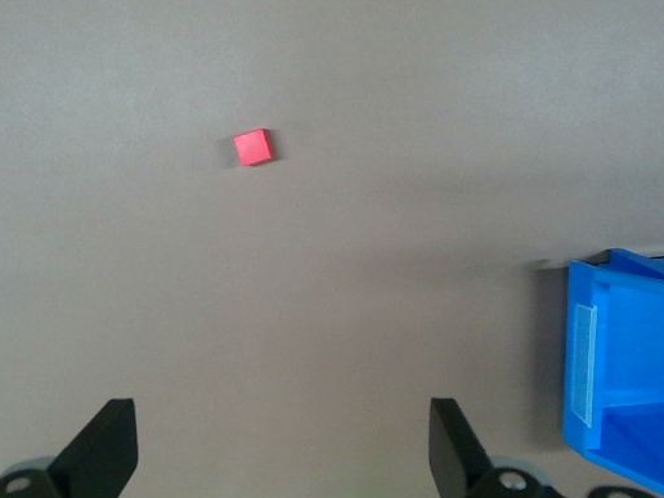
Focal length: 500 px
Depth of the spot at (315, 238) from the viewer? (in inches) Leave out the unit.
24.5
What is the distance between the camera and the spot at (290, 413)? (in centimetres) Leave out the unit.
67.3
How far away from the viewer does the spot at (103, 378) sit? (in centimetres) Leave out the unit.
65.3
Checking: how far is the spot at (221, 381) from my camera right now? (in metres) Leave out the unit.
0.660
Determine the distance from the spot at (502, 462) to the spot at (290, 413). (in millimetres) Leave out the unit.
304
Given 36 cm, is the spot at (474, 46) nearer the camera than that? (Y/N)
N
